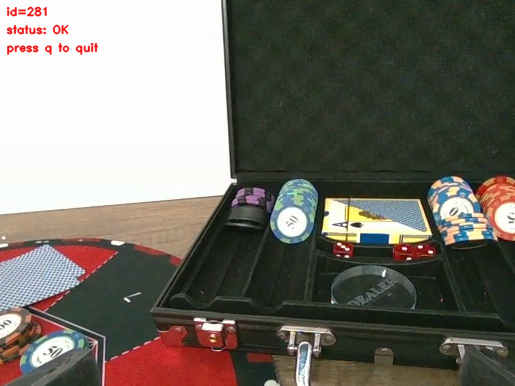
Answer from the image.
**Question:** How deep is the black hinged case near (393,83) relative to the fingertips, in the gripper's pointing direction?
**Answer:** Looks like 32 centimeters.

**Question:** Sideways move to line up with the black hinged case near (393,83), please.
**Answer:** Best guess: 11 centimeters right.

